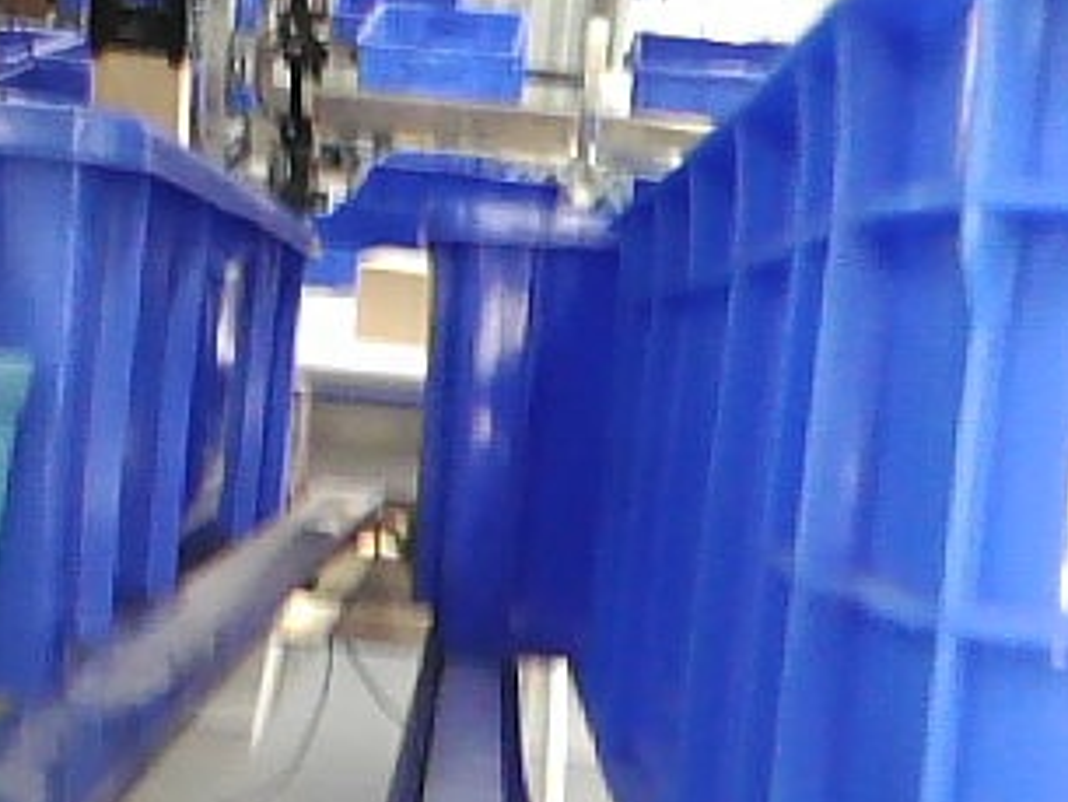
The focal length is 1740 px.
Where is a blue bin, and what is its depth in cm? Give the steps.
Location: (526, 278)
Endpoints: (508, 654), (524, 203)
Apparent span = sqrt((524 - 508)**2 + (654 - 203)**2) = 451 px
Actual span ~ 17.2 cm
Distance from the camera = focal length * actual span / apparent span = 1740 * 17.2 / 451 = 66.4 cm
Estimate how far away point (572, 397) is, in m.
0.656
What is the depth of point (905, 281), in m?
0.212
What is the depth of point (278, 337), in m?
0.815
